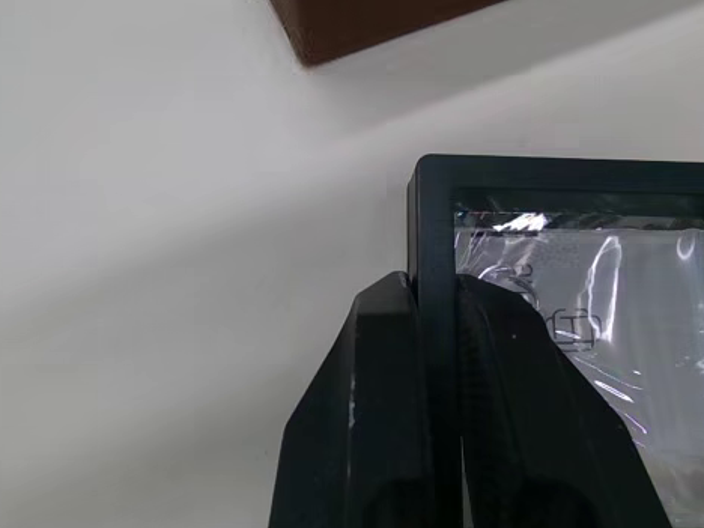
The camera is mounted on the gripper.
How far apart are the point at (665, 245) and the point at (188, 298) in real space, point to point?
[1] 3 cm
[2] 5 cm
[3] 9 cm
[3] 9 cm
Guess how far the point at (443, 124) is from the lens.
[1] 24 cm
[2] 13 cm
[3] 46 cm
[2] 13 cm
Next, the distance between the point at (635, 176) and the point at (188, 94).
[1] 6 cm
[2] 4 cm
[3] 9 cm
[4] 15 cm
[3] 9 cm
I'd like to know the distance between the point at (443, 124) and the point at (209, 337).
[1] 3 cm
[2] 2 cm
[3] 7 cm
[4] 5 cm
[3] 7 cm
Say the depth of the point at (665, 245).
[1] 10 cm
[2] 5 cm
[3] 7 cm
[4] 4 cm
[1] 10 cm
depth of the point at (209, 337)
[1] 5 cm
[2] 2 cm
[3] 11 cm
[3] 11 cm
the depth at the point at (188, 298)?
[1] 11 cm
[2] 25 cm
[1] 11 cm
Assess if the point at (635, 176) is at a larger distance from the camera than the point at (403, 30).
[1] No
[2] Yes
[1] No
